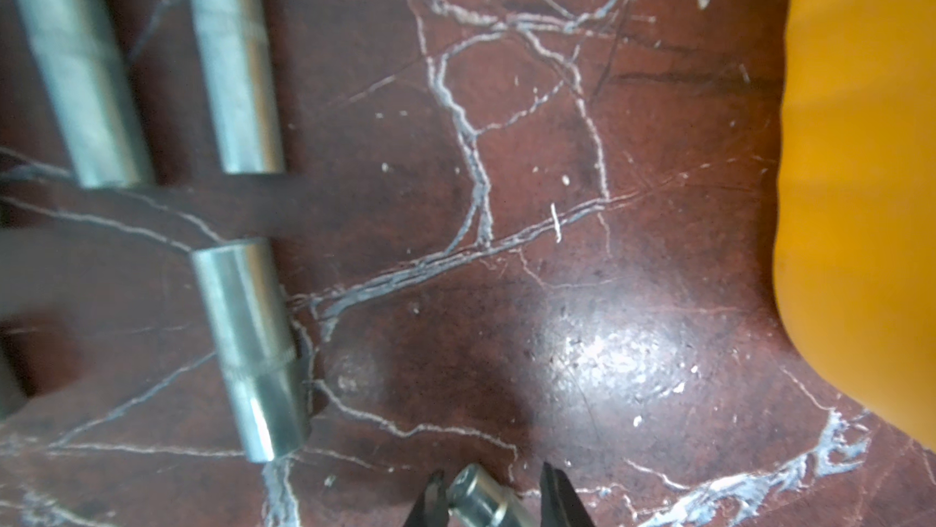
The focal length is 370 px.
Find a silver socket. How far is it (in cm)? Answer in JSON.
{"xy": [234, 267], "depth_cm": 7.8}
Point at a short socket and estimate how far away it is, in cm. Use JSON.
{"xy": [498, 522], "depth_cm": 9.8}
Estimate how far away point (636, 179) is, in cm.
9.3
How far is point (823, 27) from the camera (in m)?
0.073
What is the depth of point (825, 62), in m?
0.074
